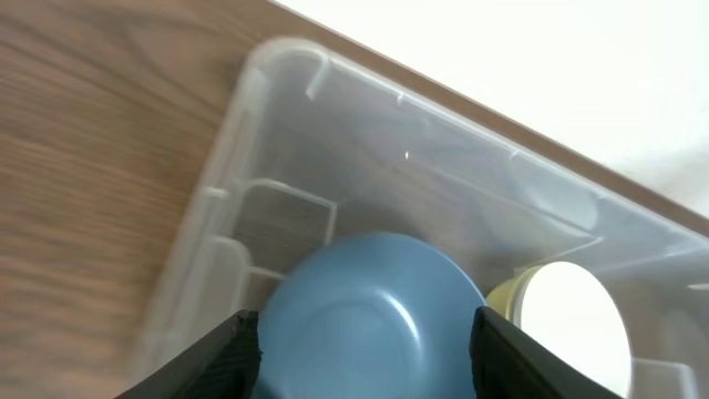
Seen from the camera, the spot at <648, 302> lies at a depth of 12 inches.
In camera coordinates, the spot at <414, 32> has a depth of 14 inches.
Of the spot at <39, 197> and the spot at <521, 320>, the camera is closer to the spot at <39, 197>.
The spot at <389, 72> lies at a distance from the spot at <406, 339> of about 11 inches.
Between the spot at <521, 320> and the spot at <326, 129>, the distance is 8 inches.
